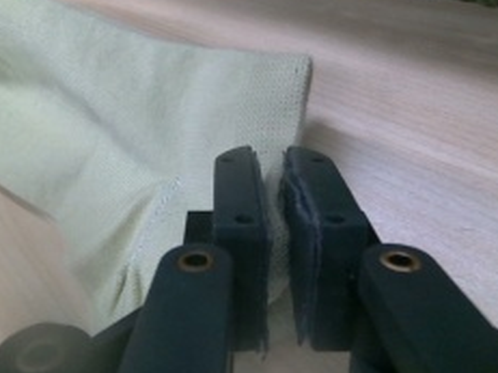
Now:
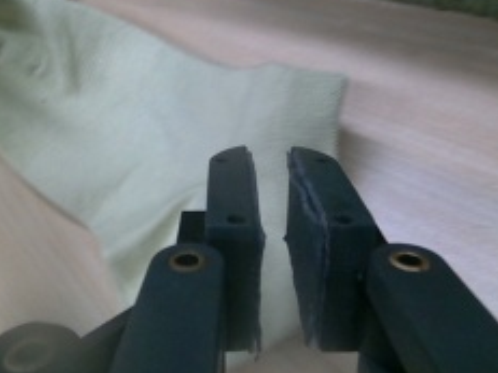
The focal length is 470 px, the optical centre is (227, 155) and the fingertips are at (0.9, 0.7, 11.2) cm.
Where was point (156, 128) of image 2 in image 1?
[119, 120]
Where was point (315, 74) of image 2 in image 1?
[278, 56]
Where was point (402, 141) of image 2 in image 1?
[382, 136]
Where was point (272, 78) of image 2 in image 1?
[234, 63]
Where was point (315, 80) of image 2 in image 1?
[278, 63]
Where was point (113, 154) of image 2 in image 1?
[76, 148]
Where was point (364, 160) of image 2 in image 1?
[340, 157]
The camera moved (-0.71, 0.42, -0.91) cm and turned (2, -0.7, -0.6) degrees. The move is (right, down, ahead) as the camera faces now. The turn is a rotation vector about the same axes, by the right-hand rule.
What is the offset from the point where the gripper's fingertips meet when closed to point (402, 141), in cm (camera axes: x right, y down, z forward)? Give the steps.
Match in image 1: (382, 136)
Lens distortion: small
With the camera's turn undone = (382, 136) rotated by (-2, 0.7, 0.6) degrees = (388, 154)
Shift in x = 388 - 402 = -14 px
Pixels from centre = 388 - 227 = 161 px
Depth = (focal length * move right - pixels from centre * move ahead) / shift = (470 * (-0.71) - 161 * (-0.91)) / (-14) = (-333.7 - (-146.51)) / (-14) = -187.19 / (-14) = 13.4 cm
Right of the camera = (x - centre x) * depth / focal length = (402 - 227) * 13.4 / 470 = 5.0 cm
Down from the camera = (y - centre y) * depth / focal length = (141 - 155) * 13.4 / 470 = -0.4 cm
From the fingertips = (right, down, depth) - fingertips = (5.0, -0.4, 13.4) - (0.9, 0.7, 11.2) = (4.1, -1.1, 2.2) cm
Between the fingers? no
